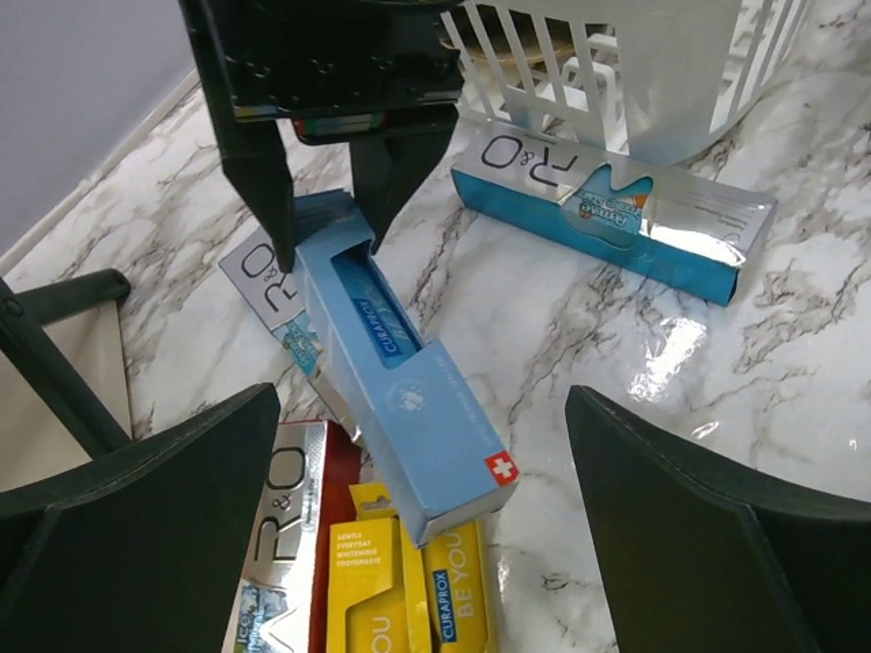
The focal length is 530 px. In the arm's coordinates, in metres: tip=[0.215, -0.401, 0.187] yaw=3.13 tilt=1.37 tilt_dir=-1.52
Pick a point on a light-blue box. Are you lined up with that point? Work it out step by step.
Light-blue box: at (445, 465)
Where the gripper would land if lowered straight down: (452, 436)
Gap right in the image: about -0.002 m
Gap up in the image: about -0.010 m
Image right, in the arm's axes = (cos(yaw), sin(yaw)) = (cos(3.13), sin(3.13)) = (-1.000, 0.012)
Image up, in the arm's axes = (-sin(yaw), cos(yaw)) = (-0.012, -1.000)
Move = gap right * image right + gap up * image up = -0.002 * (-1.000, 0.012) + (-0.010) * (-0.012, -1.000) = (0.002, 0.010) m
Target = tip + move = (0.215, -0.401) + (0.002, 0.010) = (0.217, -0.391) m
Length of the move = sqrt(0.002^2 + 0.010^2) = 0.010 m
Lined up (within 0.02 m)? 0.010 < 0.02, so yes
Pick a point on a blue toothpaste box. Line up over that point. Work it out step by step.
Blue toothpaste box: at (675, 227)
Where the gripper would land if lowered straight down: (452, 436)
Gap right in the image: about 0.102 m
Gap up in the image: about 0.131 m
Image right, in the arm's axes = (cos(yaw), sin(yaw)) = (cos(3.13), sin(3.13)) = (-1.000, 0.012)
Image up, in the arm's axes = (-sin(yaw), cos(yaw)) = (-0.012, -1.000)
Move = gap right * image right + gap up * image up = 0.102 * (-1.000, 0.012) + 0.131 * (-0.012, -1.000) = (-0.104, -0.130) m
Target = tip + move = (0.215, -0.401) + (-0.104, -0.130) = (0.111, -0.531) m
Length of the move = sqrt((-0.104)^2 + (-0.130)^2) = 0.166 m
Lined up to begin with (within 0.02 m)? 0.166 >= 0.02, so no
